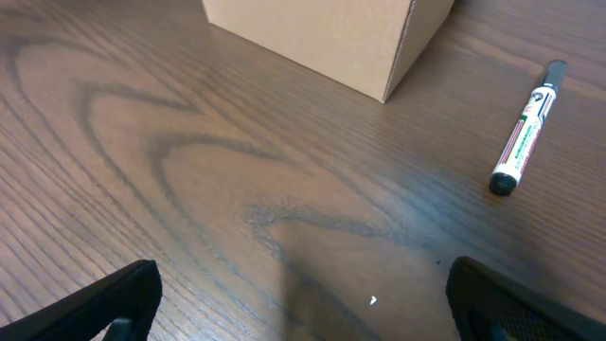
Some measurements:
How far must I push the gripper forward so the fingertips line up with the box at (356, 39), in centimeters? around 15.5 centimeters
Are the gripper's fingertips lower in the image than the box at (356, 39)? yes
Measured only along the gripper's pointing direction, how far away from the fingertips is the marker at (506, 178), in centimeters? around 10.1 centimeters
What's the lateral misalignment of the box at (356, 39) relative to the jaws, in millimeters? right: 37 millimeters
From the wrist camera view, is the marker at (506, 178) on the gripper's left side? no
